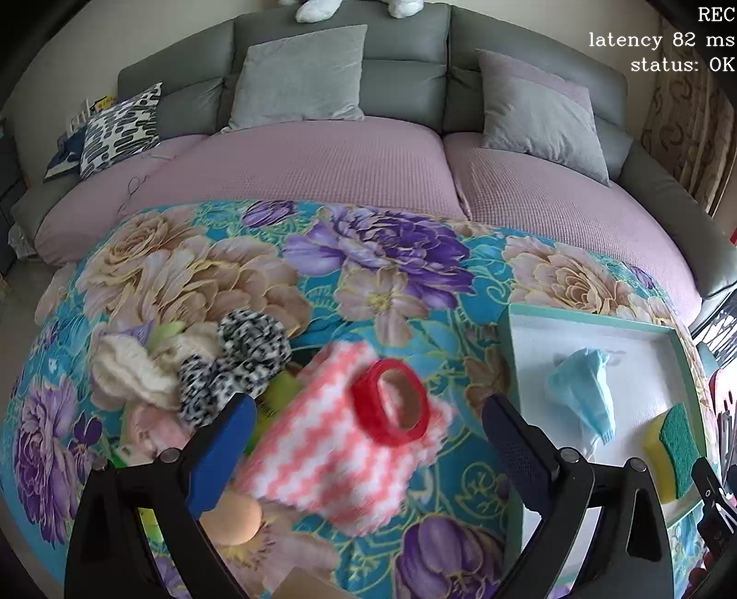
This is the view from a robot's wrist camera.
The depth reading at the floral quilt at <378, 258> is 29.3 centimetres.
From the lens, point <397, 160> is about 45.7 centimetres away.
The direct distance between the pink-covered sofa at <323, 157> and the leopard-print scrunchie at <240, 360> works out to 42.5 centimetres.
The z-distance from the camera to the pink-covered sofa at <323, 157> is 45.2 centimetres.
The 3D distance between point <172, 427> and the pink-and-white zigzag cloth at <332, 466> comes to 11.2 centimetres.
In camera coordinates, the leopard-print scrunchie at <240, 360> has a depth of 17.0 centimetres.
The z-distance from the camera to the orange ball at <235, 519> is 13.7 centimetres.
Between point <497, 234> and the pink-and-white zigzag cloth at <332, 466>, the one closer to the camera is the pink-and-white zigzag cloth at <332, 466>.
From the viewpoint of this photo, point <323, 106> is 58.5 centimetres away.
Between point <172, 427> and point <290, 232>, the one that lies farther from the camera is point <290, 232>.
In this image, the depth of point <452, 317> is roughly 25.0 centimetres.
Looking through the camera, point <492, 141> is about 55.7 centimetres away.
